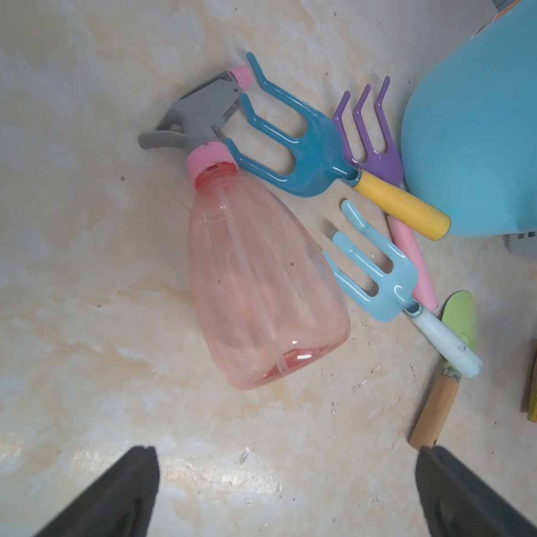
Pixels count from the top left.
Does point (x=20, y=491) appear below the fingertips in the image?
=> Yes.
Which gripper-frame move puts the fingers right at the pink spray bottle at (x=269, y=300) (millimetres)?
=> The pink spray bottle is 4 mm left, 13 mm up and 68 mm forward.
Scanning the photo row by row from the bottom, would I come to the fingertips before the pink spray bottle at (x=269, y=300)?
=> Yes.
